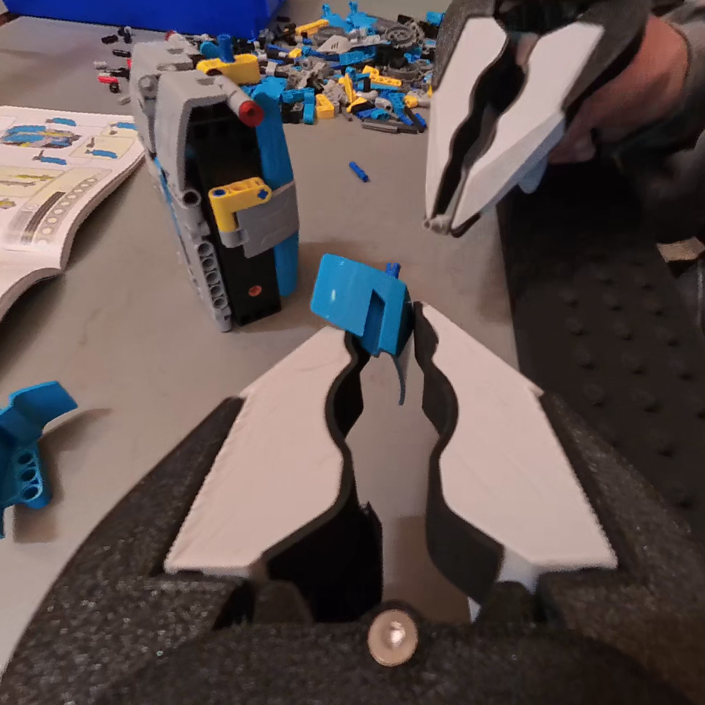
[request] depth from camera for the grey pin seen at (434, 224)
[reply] 20.0 cm
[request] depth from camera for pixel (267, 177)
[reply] 19.1 cm
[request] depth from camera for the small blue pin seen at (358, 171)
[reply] 33.6 cm
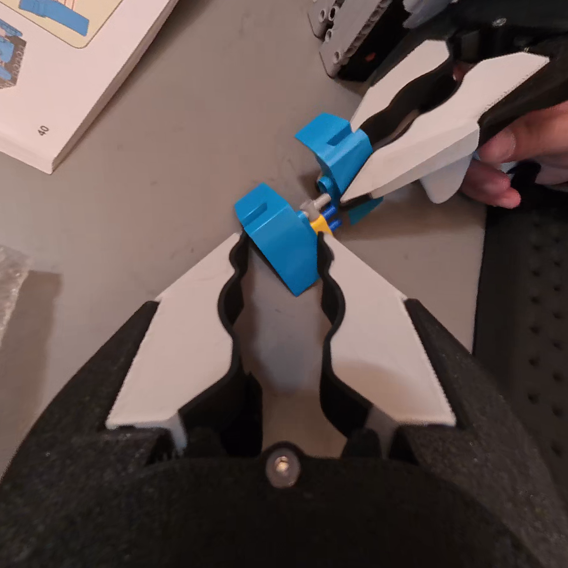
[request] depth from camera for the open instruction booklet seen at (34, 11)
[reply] 12.6 cm
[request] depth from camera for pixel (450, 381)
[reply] 7.1 cm
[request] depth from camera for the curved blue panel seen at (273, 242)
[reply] 14.4 cm
